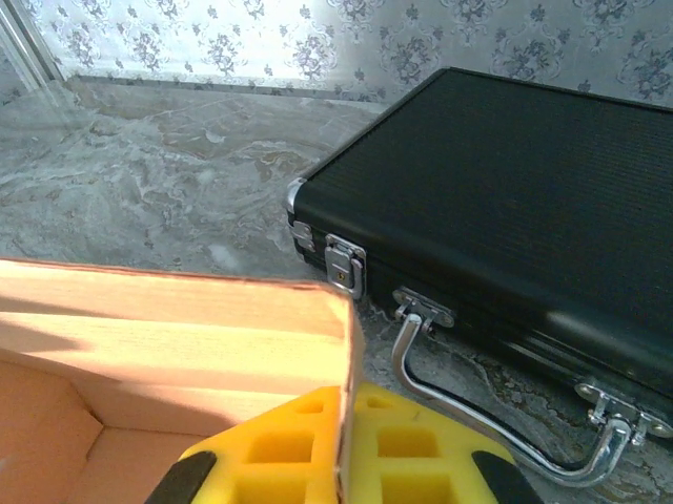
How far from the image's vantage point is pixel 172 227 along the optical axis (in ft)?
1.068

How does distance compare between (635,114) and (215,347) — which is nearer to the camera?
(215,347)

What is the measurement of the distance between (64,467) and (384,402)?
0.166 m

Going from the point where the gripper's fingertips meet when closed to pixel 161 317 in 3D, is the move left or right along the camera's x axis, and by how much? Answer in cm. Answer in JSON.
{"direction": "left", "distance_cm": 4.6}

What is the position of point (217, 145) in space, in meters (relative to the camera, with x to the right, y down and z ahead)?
(-0.122, -0.108, 0.412)

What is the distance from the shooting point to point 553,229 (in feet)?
0.651

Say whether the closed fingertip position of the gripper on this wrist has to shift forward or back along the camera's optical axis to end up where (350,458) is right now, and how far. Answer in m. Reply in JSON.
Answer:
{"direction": "back", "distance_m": 0.032}

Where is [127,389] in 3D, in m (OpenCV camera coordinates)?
(-0.079, 0.051, 0.152)

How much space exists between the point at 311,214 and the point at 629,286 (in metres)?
0.155

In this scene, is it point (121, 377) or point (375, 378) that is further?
point (375, 378)

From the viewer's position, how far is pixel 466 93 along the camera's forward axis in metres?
0.301

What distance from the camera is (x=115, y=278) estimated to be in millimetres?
93

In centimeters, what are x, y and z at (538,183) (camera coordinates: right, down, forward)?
(11.0, -3.8, 22.3)

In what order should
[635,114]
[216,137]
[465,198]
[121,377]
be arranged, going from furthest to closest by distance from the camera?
[216,137] → [635,114] → [465,198] → [121,377]

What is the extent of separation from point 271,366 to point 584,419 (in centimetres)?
16.4

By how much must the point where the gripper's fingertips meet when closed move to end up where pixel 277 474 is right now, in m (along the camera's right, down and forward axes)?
(-0.010, -0.003, -0.034)

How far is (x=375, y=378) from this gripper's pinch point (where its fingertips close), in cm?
13.2

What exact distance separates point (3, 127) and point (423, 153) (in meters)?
0.517

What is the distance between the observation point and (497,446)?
6.5 centimetres

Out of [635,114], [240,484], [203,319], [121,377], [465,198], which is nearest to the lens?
[240,484]

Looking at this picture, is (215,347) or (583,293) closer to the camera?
(215,347)

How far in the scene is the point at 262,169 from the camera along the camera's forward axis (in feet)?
1.227

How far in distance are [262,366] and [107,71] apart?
2.053 ft

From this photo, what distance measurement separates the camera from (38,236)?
332 mm

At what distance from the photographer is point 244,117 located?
1.475 ft

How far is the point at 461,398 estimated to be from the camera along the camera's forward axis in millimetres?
199
